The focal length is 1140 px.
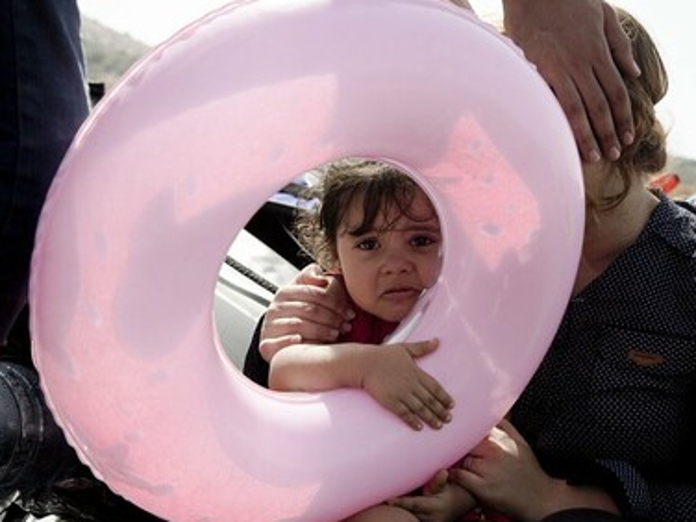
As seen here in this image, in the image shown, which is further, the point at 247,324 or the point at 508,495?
the point at 247,324

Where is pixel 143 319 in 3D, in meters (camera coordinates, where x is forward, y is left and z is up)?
(1.04, 0.18, -0.05)

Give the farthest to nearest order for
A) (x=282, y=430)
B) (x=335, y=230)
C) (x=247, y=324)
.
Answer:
(x=247, y=324)
(x=335, y=230)
(x=282, y=430)

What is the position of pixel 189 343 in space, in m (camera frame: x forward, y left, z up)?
(1.09, 0.15, -0.08)

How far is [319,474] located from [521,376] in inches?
9.9

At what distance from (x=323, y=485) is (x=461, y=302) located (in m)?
0.26

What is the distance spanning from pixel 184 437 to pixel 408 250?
0.44m

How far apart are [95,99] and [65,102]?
5.06 feet

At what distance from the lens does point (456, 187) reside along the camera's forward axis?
1.24 metres

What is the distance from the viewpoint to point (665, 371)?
134 centimetres

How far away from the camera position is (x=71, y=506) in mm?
1848

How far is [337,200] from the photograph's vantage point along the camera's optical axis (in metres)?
1.49

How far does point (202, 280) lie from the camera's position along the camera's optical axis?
3.50 ft

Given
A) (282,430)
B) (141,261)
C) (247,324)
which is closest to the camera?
(141,261)

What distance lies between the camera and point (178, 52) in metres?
1.04

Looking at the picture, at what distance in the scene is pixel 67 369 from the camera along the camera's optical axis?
104cm

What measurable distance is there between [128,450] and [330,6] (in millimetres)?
462

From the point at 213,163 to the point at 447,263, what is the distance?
1.30 ft

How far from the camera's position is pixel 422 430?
1.28 meters

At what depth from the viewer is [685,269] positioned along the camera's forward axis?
135cm

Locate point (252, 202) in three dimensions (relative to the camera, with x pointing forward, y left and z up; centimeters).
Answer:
(107, 9, 5)

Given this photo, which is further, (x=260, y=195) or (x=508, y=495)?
(x=508, y=495)

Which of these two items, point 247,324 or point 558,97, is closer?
point 558,97
